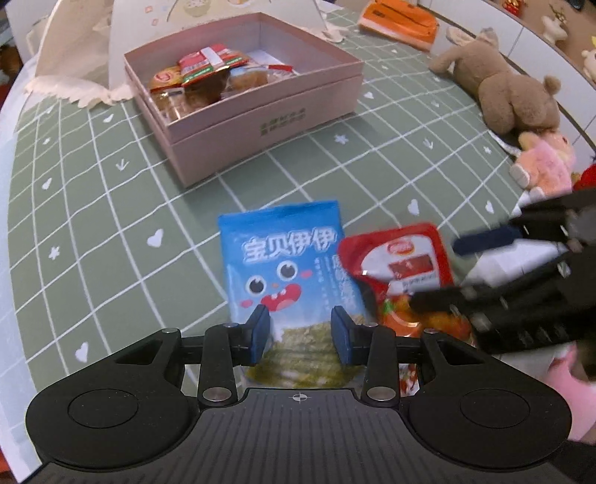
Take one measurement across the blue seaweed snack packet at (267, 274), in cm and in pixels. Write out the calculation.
Real size ~ 7.5 cm
Edges: (227, 280), (340, 264)
Size in the image = sqrt((340 - 227)**2 + (280 - 264)**2) = 114 px
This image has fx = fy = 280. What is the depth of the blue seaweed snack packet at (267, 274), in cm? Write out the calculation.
Depth = focal length * real size / size in the image = 280 * 7.5 / 114 = 18.4 cm
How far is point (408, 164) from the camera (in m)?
0.258
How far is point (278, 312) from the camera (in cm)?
16.5
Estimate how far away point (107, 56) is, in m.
0.340
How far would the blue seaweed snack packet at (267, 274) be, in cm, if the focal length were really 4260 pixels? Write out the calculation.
Depth = focal length * real size / size in the image = 4260 * 7.5 / 114 = 280.3 cm
